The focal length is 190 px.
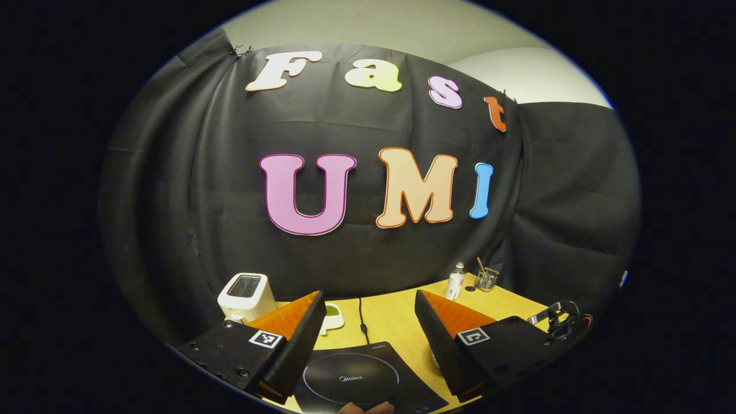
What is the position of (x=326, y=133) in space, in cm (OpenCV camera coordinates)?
(-13.1, -27.6, 52.1)

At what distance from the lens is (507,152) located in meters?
0.753

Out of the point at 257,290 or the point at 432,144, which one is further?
the point at 432,144

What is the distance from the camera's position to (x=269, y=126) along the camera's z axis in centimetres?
47.1

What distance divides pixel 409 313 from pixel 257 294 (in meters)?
0.484

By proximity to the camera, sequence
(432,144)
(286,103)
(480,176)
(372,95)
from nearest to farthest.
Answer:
(286,103)
(372,95)
(432,144)
(480,176)

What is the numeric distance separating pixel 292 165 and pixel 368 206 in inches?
11.12

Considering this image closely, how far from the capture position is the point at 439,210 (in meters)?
0.669

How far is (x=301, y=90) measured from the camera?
1.551ft

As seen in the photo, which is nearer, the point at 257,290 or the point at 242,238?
the point at 257,290

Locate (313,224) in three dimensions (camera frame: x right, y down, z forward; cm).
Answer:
(-17.4, 5.0, 55.7)

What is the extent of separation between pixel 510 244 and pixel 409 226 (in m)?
0.798

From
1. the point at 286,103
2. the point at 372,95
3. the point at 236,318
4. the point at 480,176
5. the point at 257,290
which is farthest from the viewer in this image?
the point at 480,176

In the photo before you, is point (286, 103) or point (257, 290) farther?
point (286, 103)

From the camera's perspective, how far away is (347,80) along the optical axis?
0.502m

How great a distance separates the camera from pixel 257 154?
477 millimetres

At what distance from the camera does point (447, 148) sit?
640 millimetres

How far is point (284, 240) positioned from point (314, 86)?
0.606 metres

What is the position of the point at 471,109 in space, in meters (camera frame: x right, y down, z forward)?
(0.492, -0.547, 0.649)

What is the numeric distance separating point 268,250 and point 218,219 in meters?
0.219

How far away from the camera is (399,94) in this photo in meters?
0.555

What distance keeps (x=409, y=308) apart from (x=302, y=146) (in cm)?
71.7

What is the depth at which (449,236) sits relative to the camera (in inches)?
28.14
